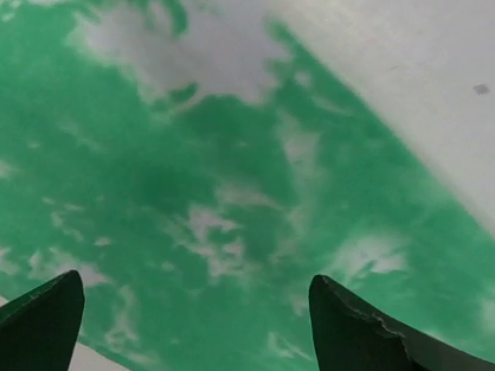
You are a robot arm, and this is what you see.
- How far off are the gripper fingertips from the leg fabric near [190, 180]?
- 0.058 m.
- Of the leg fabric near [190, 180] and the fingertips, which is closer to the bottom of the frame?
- The fingertips.
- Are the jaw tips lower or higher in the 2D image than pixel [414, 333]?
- Higher.
